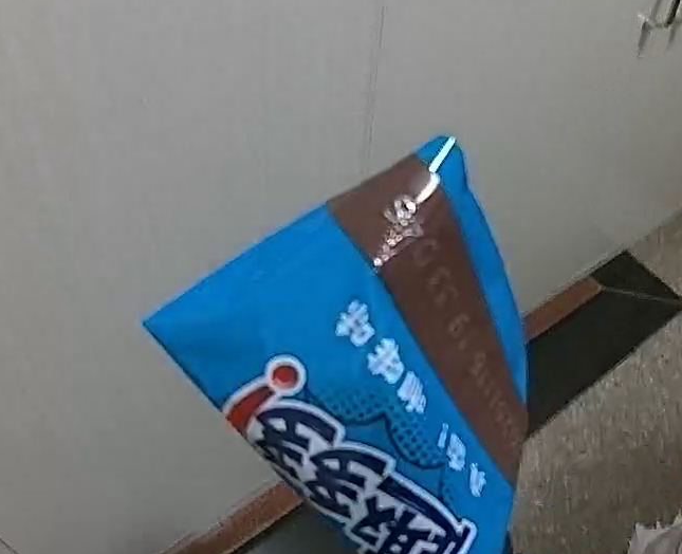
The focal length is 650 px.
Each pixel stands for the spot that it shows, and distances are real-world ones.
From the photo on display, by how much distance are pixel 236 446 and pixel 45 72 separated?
1.475 feet

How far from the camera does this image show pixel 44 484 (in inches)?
18.18

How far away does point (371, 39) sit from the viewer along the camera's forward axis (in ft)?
1.307

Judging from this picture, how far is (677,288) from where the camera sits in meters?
1.053

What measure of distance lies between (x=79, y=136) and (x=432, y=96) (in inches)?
10.41

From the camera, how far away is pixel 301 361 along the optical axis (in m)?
0.077

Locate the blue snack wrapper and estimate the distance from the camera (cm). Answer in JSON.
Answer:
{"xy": [372, 426], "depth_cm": 8.2}

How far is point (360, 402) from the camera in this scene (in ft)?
0.266

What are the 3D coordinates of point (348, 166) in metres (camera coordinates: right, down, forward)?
(0.004, -0.081, 0.470)

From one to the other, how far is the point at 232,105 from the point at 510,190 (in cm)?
36.8

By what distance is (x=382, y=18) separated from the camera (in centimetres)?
39.0

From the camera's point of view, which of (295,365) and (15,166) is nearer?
(295,365)

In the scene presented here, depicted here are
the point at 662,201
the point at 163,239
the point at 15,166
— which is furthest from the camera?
the point at 662,201

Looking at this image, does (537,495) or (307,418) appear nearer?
(307,418)

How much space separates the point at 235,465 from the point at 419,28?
1.530ft

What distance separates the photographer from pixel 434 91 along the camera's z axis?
0.471 metres

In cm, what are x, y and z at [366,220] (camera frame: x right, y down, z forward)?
(0.3, -0.7, 8.4)

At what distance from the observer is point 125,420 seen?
0.487 meters
